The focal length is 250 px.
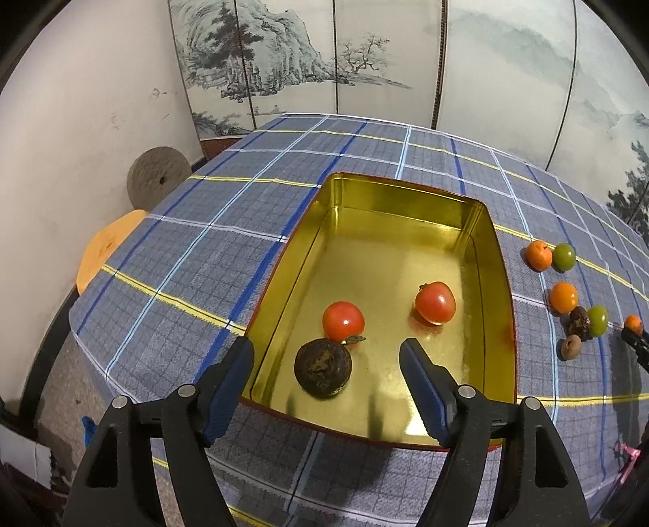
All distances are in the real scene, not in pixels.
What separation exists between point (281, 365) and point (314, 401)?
0.123 ft

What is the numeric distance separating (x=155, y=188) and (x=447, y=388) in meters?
1.63

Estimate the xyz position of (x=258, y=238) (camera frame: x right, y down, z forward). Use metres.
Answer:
(-0.074, -0.040, 0.269)

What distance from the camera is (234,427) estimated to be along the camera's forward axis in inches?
5.75

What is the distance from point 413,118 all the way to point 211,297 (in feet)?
3.10

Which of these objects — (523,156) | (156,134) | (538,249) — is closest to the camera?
(538,249)

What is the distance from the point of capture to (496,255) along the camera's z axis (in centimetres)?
18.3

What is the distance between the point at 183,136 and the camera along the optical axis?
1292 millimetres

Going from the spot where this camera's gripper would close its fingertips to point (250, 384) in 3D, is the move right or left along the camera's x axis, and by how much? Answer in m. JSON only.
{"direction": "left", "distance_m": 0.055}

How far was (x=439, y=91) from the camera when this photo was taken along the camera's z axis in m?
0.62

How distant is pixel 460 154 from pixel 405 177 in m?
0.19

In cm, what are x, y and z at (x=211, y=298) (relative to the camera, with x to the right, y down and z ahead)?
(-10.9, 2.3, 22.1)

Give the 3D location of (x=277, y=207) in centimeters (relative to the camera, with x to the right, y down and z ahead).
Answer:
(-5.9, -8.3, 30.1)

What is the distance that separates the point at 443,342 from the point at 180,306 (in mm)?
243

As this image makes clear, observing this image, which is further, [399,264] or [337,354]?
[399,264]

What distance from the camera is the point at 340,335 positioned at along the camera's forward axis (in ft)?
0.56

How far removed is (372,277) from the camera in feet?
0.75

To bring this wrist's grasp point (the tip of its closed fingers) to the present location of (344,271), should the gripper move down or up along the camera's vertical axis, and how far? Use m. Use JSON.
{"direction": "up", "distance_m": 0.037}

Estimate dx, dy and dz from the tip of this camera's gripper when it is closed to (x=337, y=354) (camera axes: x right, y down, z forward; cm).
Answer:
(0.9, 1.8, 2.7)

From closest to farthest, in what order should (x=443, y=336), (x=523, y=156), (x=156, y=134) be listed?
(x=443, y=336) → (x=523, y=156) → (x=156, y=134)

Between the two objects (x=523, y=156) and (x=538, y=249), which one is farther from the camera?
(x=523, y=156)

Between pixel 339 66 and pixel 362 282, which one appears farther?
pixel 339 66

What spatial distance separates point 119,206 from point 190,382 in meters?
1.47

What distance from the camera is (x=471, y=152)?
42.2 cm

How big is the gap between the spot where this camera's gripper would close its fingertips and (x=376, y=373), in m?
0.07

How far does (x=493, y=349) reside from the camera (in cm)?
15.8

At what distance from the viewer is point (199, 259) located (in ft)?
0.83
